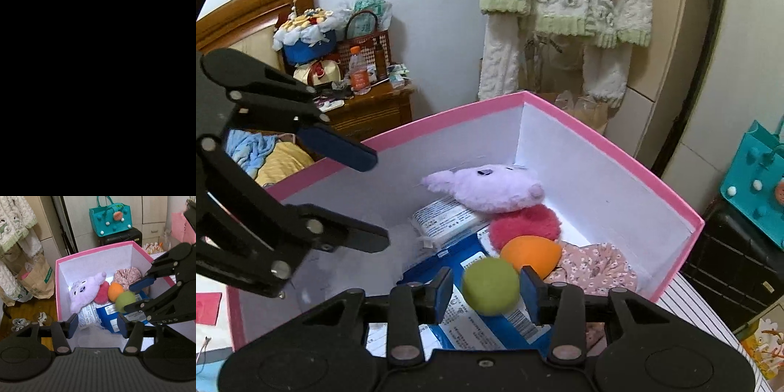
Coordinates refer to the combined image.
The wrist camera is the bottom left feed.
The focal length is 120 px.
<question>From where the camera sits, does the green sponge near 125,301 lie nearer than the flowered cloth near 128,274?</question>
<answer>Yes.</answer>
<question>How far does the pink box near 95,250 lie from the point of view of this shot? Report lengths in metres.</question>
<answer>It's roughly 0.271 metres from the lens.</answer>
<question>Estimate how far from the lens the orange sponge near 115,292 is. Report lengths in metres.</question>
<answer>Depth: 0.263 metres.</answer>
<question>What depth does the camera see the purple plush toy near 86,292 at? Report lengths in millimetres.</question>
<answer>It's 243 millimetres away.</answer>
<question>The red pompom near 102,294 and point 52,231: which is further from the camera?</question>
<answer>That would be point 52,231.</answer>
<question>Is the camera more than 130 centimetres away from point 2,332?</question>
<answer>No.</answer>
